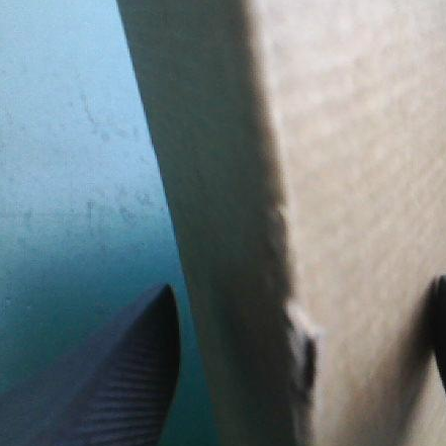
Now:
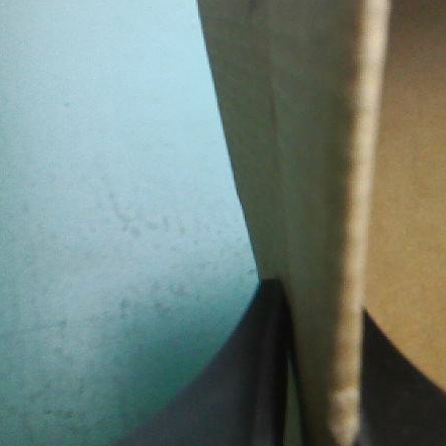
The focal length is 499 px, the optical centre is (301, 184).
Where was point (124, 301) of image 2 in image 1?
[91, 202]
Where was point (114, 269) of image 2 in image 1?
[83, 170]
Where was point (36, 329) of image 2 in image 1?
[2, 215]
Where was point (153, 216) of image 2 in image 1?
[124, 125]
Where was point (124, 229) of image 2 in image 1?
[95, 132]
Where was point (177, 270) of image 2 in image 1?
[144, 180]
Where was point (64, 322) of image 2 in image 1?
[29, 213]
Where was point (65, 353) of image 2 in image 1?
[30, 242]
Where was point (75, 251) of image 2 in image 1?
[44, 145]
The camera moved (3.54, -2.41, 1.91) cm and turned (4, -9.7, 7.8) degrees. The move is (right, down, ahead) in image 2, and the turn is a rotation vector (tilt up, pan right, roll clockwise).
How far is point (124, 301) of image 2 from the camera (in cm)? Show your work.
In image 1: (91, 202)
Lens distortion: small
Corrected for the turn = (91, 202) rotated by (-4, 9.7, -7.8) degrees = (190, 257)
Shift in x = 190 - 124 = 66 px
Pixels from centre = 190 - 301 = -111 px
Depth = (focal length * move right - pixels from centre * move ahead) / shift = (499 * 3.54 - (-111) * 1.91) / 66 = (1766.46 - (-212.01)) / 66 = 1978.47 / 66 = 30.0 cm
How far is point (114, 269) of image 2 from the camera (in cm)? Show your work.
In image 1: (83, 170)
Lens distortion: small
Corrected for the turn = (83, 170) rotated by (-4, 9.7, -7.8) degrees = (179, 227)
Shift in x = 179 - 114 = 65 px
Pixels from centre = 179 - 301 = -122 px
Depth = (focal length * move right - pixels from centre * move ahead) / shift = (499 * 3.54 - (-122) * 1.91) / 65 = (1766.46 - (-233.02)) / 65 = 1999.48 / 65 = 30.8 cm
